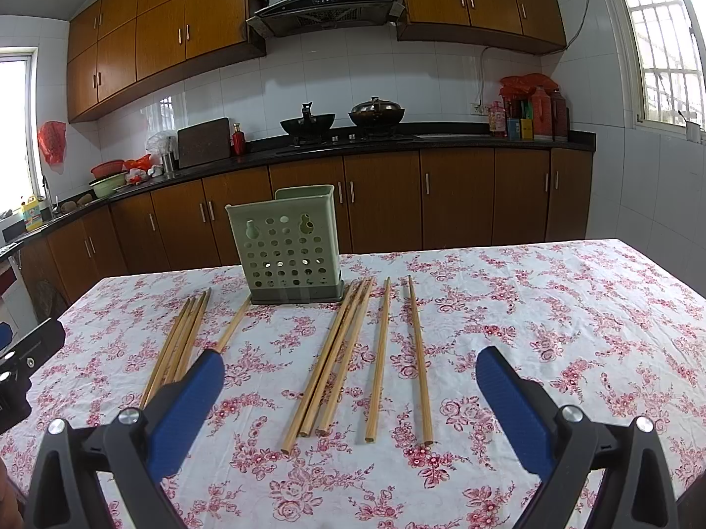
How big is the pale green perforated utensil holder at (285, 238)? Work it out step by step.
Actual span ≈ 15.3 cm
Opposite edges: (278, 189), (290, 302)
Span in the image = √((290 - 278)² + (302 - 189)²) = 114 px
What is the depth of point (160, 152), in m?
1.759
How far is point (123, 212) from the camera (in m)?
1.461
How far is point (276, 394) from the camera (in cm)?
25.3
